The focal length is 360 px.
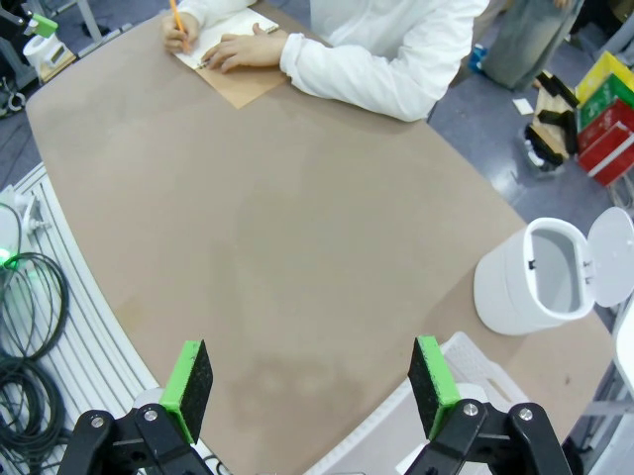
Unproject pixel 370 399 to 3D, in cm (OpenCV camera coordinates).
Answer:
(7.1, 20.2, 44.1)

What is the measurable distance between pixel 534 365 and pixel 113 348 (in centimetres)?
71.1

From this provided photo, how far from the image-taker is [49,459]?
0.459 meters

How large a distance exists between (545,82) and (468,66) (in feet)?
2.070

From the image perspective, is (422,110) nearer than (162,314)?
No

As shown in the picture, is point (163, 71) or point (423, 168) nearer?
point (423, 168)

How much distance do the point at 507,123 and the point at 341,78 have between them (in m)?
1.708

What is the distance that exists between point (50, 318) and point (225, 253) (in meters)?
0.429

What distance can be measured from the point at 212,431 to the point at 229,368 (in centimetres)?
9.0

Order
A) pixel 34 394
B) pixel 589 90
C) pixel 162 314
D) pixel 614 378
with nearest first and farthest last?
pixel 162 314, pixel 34 394, pixel 614 378, pixel 589 90

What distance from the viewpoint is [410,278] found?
1.647 feet

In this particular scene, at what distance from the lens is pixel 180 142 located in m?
0.550

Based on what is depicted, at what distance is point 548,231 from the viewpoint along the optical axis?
41.1 centimetres

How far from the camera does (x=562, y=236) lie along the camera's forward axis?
0.414 m

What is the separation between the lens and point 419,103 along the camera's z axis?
21.41 inches

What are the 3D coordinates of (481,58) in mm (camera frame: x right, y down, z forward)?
(1039, -1179, 1892)

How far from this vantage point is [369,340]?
18.39 inches

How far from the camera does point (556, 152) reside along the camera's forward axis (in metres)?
1.604

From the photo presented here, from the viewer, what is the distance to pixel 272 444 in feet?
1.346

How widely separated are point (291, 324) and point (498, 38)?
209.5 cm

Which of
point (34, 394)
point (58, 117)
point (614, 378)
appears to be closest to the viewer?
point (34, 394)

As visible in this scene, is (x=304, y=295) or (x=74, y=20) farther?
(x=74, y=20)

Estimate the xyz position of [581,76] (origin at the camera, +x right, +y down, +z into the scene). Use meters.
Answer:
(2.177, -1.396, 2.155)
